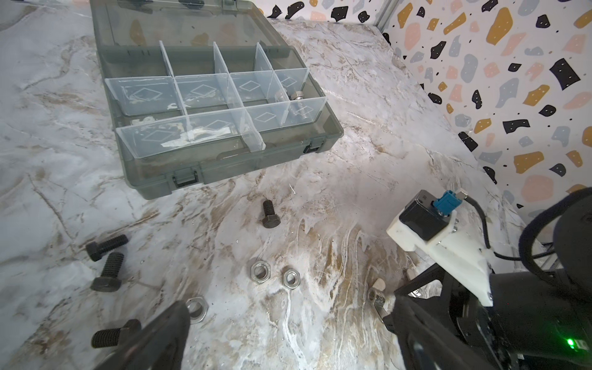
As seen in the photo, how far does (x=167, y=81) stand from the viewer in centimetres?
26.9

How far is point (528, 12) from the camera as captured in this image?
43.2 cm

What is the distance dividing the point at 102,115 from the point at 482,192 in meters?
0.71

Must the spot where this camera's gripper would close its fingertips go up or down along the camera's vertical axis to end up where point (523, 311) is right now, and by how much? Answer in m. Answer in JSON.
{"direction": "down", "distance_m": 0.033}

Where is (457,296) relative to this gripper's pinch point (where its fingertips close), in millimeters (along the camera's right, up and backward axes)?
(145, -35, -87)

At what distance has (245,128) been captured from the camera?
298 mm

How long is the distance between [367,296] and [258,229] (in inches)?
6.84

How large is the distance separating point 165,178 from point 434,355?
0.25m

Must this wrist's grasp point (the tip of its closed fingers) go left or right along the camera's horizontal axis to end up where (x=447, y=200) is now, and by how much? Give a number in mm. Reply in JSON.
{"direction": "right", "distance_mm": 130}

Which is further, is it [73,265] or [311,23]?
[311,23]

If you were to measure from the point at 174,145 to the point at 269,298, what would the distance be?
22.3cm

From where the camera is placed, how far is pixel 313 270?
280 millimetres

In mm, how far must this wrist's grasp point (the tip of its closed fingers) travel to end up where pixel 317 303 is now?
191

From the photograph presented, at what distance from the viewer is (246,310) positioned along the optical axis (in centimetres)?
23.9

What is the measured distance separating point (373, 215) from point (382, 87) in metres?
0.34

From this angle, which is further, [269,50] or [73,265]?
[269,50]

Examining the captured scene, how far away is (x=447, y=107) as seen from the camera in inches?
23.28

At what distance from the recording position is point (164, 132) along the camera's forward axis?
0.829 ft

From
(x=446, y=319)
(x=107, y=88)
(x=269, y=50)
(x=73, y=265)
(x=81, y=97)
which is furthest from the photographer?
(x=269, y=50)

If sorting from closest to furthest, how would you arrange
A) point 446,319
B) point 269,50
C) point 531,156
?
point 446,319 < point 269,50 < point 531,156

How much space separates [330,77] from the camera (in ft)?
1.52

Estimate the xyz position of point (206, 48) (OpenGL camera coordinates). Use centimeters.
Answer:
(-13.3, 20.8, -32.3)

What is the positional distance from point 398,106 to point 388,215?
0.28 metres

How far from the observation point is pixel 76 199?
0.768 feet

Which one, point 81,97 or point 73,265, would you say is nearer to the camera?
point 73,265

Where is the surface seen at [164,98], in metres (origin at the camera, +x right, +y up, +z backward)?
(-0.177, 0.121, -0.288)

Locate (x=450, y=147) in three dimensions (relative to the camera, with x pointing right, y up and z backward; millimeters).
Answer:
(378, 100, -495)
